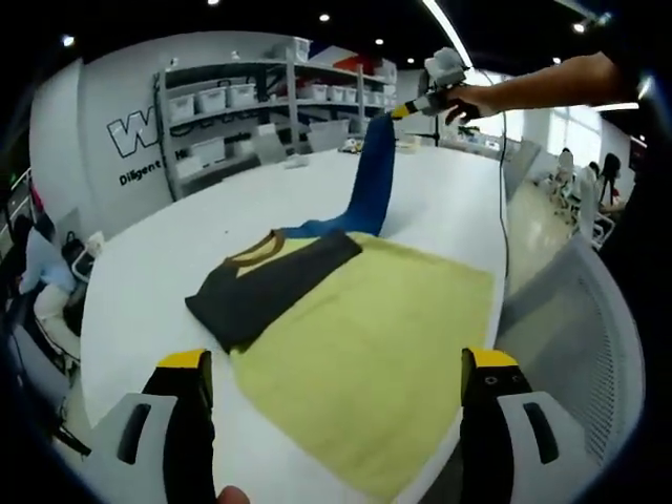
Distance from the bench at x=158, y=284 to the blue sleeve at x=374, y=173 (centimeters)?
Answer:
51.9 cm
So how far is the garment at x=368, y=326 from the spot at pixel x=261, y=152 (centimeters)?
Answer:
224.5 cm
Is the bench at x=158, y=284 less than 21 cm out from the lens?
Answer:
Nope
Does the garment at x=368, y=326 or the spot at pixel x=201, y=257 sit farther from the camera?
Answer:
The spot at pixel x=201, y=257
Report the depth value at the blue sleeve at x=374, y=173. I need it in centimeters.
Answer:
44.9 cm
